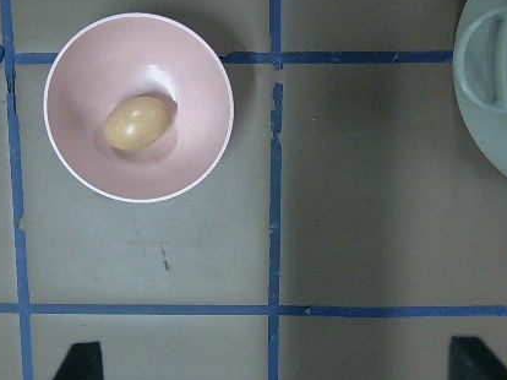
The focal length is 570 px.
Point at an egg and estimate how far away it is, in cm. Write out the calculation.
Position in the image: (137, 121)
Opposite edges: (121, 103), (157, 139)
Apparent span = √((157 − 121)² + (139 − 103)²) = 51 px
True span ≈ 4.3 cm
Distance = focal length × true span / apparent span = 570 × 4.3 / 51 = 48.1 cm
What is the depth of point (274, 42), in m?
0.498
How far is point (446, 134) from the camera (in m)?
0.507
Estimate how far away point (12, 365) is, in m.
0.554
